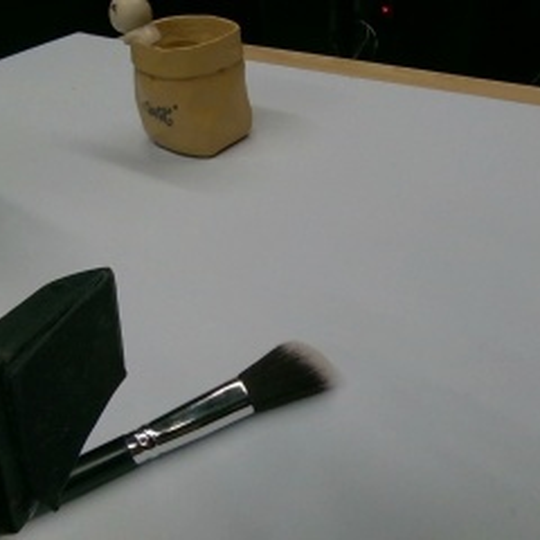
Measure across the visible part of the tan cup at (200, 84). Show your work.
Physical span: about 7.6 cm
Edges: (135, 94), (244, 79)
Apparent span = sqrt((244 - 135)^2 + (94 - 79)^2) = 110 px
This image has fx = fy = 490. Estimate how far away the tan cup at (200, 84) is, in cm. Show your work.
Depth = focal length * physical span / apparent span = 490 * 7.6 / 110 = 33.9 cm
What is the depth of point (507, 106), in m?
0.384
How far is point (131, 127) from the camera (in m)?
0.398
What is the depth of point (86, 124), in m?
0.406
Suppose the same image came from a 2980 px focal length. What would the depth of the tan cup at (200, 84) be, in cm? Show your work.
Depth = focal length * physical span / apparent span = 2980 * 7.6 / 110 = 205.9 cm
